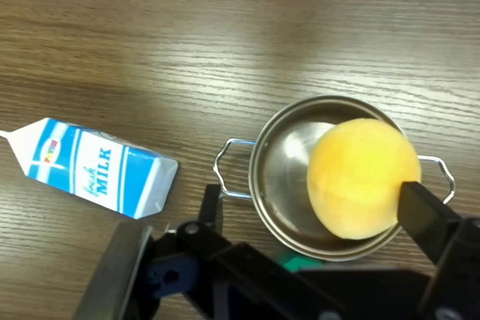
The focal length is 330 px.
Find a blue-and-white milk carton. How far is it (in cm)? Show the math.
Position in the image: (72, 157)
Edge pixels: (71, 193), (95, 130)
Apparent size = √((95 − 71)² + (193 − 130)²) = 67 px
Real size ≈ 4.0 cm
Depth = focal length × real size ÷ apparent size = 330 × 4.0 ÷ 67 = 19.7 cm
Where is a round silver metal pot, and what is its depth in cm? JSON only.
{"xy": [295, 226], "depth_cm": 20.7}
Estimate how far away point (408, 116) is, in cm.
22.7
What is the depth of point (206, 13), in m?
0.24
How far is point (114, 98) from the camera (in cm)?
24.3
